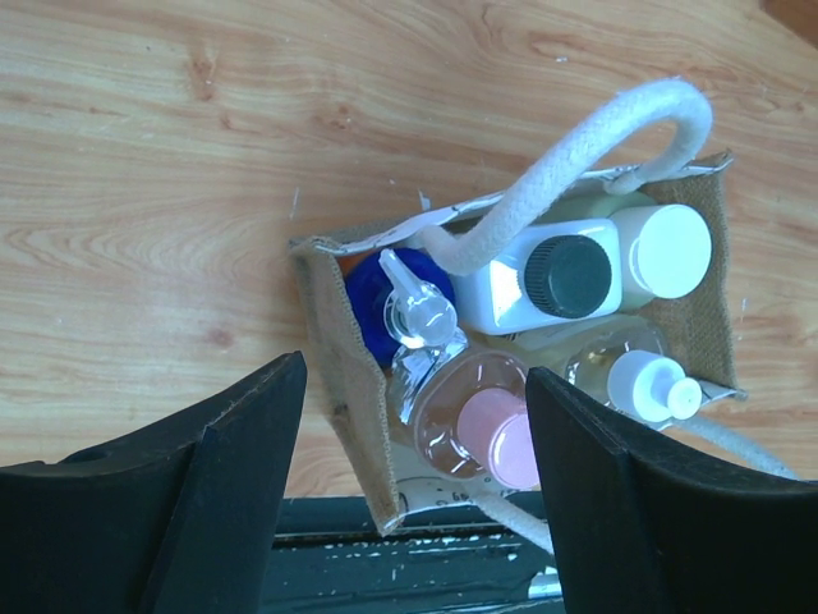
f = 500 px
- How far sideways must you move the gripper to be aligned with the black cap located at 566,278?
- For the black cap located at 566,278: 6.1 cm to the right.
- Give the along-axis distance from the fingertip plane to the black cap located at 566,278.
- 6.1 cm.
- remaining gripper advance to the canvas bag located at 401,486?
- 0.7 cm along the approach axis.
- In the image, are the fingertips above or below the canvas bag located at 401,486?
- The fingertips appear above the canvas bag located at 401,486 in the image.
